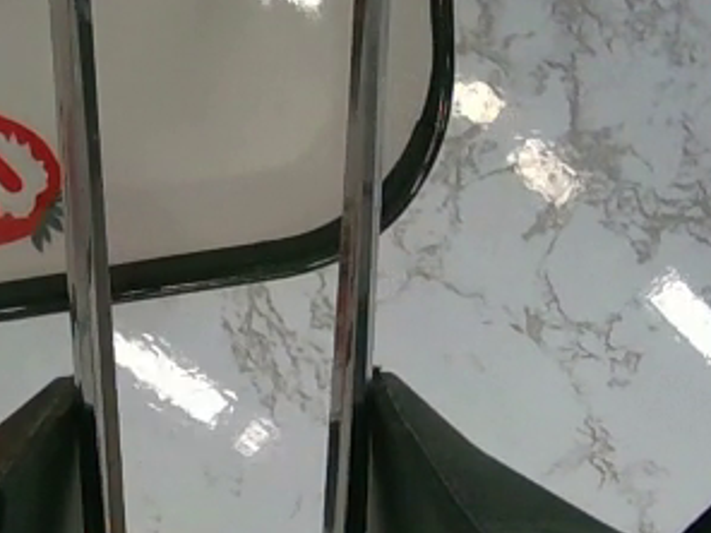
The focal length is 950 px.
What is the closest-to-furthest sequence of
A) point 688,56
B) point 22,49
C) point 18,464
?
1. point 18,464
2. point 22,49
3. point 688,56

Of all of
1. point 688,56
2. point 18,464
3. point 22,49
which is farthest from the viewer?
point 688,56

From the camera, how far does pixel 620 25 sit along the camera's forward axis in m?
0.24

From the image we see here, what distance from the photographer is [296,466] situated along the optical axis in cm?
26.0

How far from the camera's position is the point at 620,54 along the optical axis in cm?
24.4

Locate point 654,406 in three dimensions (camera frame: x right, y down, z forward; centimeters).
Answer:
(8.5, 4.1, 28.4)

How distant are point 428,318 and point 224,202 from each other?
0.215 feet

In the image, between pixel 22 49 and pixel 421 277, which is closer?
pixel 22 49

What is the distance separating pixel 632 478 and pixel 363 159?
136 mm

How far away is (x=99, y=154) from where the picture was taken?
214mm

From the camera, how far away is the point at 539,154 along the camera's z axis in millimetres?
247

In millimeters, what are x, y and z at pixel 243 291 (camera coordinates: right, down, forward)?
(-29, 6, 239)

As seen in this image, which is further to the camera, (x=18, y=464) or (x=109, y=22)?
(x=109, y=22)

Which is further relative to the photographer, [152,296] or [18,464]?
[152,296]

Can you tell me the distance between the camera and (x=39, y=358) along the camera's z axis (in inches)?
9.07

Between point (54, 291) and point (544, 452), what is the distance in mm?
149

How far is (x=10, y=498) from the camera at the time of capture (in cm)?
9.1

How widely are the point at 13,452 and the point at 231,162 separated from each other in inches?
5.13

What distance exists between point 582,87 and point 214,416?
0.13 metres

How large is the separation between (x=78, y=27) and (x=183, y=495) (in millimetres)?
127

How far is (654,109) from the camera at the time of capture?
252mm

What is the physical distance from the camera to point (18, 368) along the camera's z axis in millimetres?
230

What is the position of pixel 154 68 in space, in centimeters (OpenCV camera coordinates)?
(-4.6, -4.5, 21.2)
